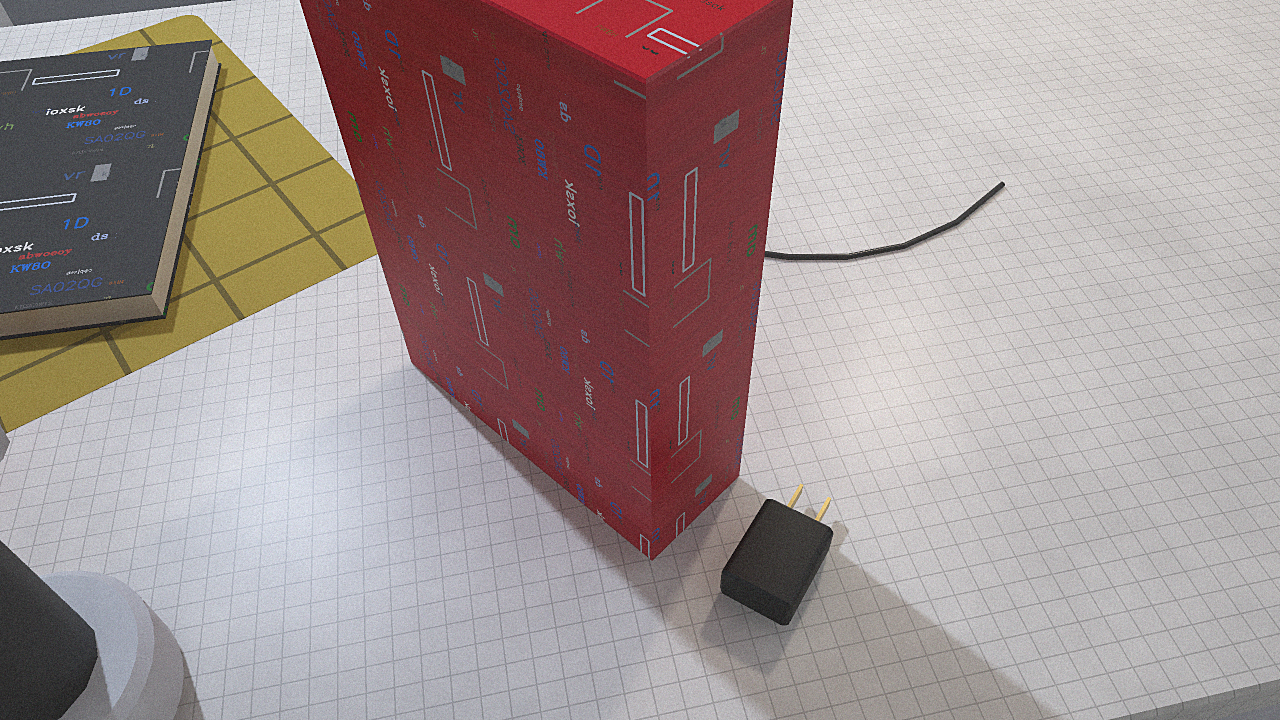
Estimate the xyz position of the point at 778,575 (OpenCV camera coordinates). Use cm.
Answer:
(5.4, 8.3, 36.0)

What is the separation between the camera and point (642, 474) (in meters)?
0.34

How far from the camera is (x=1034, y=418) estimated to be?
1.412 ft

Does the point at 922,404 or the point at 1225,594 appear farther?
the point at 922,404

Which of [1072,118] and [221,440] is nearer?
[221,440]

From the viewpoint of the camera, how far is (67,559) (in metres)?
0.39

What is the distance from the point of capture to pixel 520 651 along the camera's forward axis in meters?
0.36

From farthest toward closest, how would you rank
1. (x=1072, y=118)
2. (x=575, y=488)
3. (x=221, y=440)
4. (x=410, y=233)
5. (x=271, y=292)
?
(x=1072, y=118)
(x=271, y=292)
(x=221, y=440)
(x=575, y=488)
(x=410, y=233)

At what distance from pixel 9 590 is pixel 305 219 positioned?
291 millimetres

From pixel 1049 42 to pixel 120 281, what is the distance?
59.9 cm

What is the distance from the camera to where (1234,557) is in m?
0.38

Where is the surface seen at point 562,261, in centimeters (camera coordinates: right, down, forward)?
(-2.4, -3.1, 29.2)

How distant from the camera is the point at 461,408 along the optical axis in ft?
1.44

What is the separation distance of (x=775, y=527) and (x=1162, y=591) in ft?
0.52

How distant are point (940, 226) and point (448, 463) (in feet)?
0.97

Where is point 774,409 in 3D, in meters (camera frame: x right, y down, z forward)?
(0.063, 0.023, 0.436)

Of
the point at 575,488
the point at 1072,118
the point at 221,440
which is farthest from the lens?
the point at 1072,118

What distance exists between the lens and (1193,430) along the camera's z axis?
1.392 ft

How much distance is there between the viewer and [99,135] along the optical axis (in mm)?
556

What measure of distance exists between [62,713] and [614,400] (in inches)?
8.36

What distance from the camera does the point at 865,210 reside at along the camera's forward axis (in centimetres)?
52.9

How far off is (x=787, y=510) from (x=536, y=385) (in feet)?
0.37
